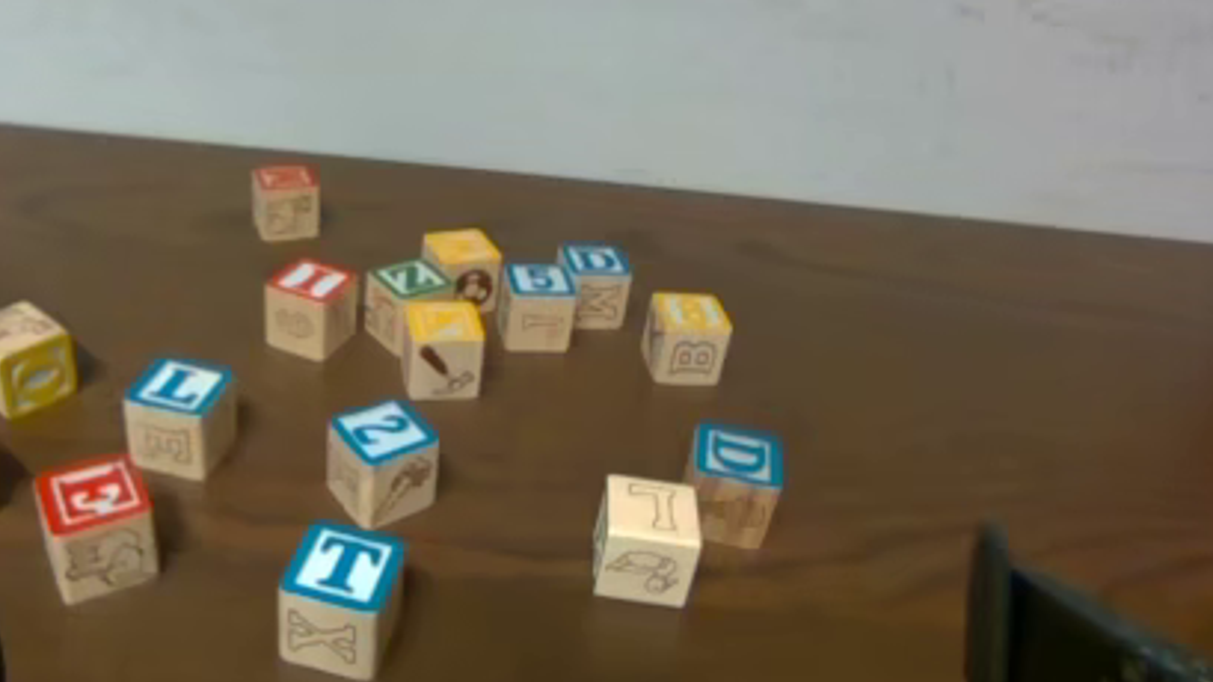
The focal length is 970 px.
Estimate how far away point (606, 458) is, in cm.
38.8
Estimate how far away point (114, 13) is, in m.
0.58
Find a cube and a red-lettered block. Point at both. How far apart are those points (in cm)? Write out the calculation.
Cube: pixel (339, 600), depth: about 27.2 cm
Red-lettered block: pixel (93, 499), depth: about 29.6 cm
Gap across the image: about 8.3 cm
Depth gap = 29.6 - 27.2 = 2.4 cm
Distance = sqrt(gap across the image^2 + depth gap^2) = sqrt(8.3^2 + 2.4^2) = 8.6 cm
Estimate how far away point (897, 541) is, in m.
0.36
